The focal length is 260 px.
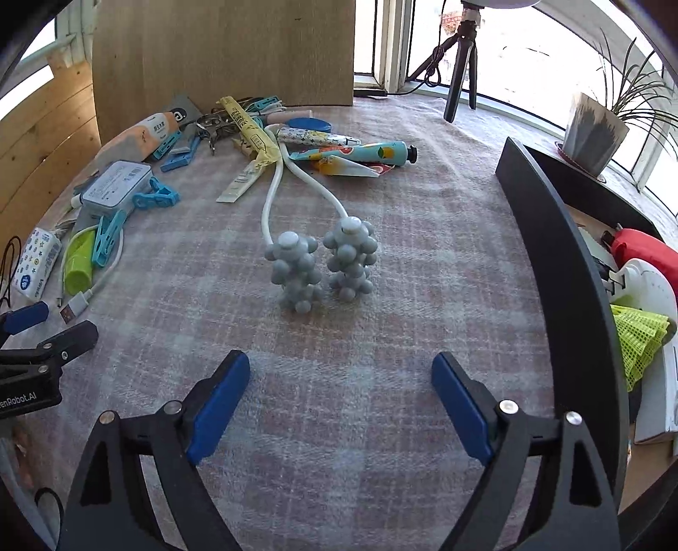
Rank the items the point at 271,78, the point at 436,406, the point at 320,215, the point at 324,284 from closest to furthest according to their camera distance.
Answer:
the point at 436,406 < the point at 324,284 < the point at 320,215 < the point at 271,78

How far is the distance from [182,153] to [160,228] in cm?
13.8

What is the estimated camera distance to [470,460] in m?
0.090

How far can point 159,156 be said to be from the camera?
24.9 cm

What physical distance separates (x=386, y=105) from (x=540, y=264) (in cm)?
33.2

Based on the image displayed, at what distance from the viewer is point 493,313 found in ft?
0.439

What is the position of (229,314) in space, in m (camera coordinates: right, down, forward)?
(-0.060, 0.017, 0.133)

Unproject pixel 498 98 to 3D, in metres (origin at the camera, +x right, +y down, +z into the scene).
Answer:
(0.353, -0.410, 0.393)

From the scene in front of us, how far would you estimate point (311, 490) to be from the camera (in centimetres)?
8.5

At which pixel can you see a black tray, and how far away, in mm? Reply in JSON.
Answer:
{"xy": [564, 271], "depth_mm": 117}

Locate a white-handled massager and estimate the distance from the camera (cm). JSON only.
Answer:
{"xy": [348, 251], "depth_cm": 10.7}

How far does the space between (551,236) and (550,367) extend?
8.7 centimetres

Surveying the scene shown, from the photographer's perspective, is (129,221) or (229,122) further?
(229,122)

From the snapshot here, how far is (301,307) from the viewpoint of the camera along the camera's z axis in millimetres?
126

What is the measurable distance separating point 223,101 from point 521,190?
392 mm

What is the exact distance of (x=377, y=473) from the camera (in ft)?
0.294

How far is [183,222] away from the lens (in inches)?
6.99

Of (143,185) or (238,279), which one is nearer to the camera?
(238,279)

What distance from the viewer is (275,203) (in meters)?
0.186
